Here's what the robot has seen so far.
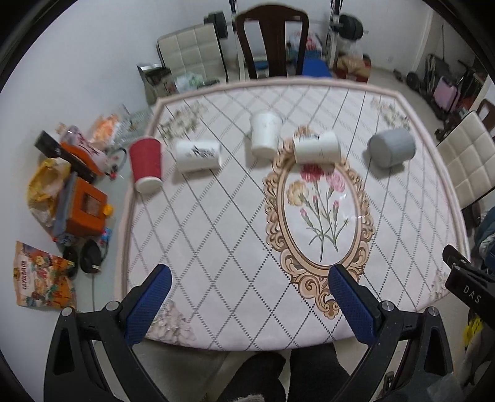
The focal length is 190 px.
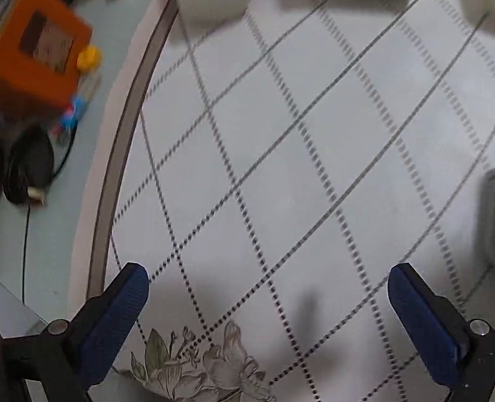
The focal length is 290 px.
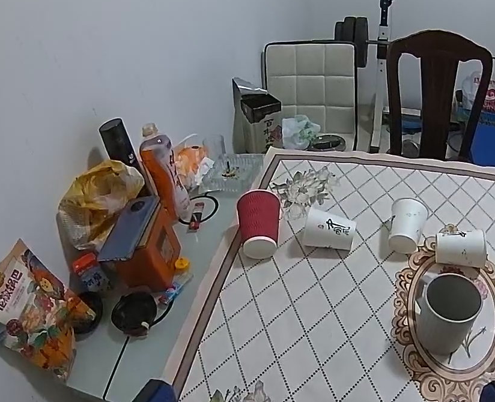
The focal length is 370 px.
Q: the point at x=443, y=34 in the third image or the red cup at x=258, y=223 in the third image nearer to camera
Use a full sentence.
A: Of the point at x=443, y=34 in the third image and the red cup at x=258, y=223 in the third image, the lower depth value goes to the red cup at x=258, y=223 in the third image.
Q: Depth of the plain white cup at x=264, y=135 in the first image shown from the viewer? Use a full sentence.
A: The range from the camera to the plain white cup at x=264, y=135 in the first image shown is 35.6 centimeters.
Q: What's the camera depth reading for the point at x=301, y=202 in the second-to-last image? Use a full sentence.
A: The photo places the point at x=301, y=202 in the second-to-last image at a depth of 19.0 centimeters.
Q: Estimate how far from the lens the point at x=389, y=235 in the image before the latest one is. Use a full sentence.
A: The camera sees the point at x=389, y=235 in the image before the latest one at a depth of 17.2 centimeters.
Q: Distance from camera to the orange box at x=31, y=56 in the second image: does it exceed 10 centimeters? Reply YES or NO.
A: YES
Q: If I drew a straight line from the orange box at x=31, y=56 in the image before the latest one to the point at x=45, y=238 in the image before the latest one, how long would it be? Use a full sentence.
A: Measured point to point, the orange box at x=31, y=56 in the image before the latest one and the point at x=45, y=238 in the image before the latest one are 18.6 centimeters apart.
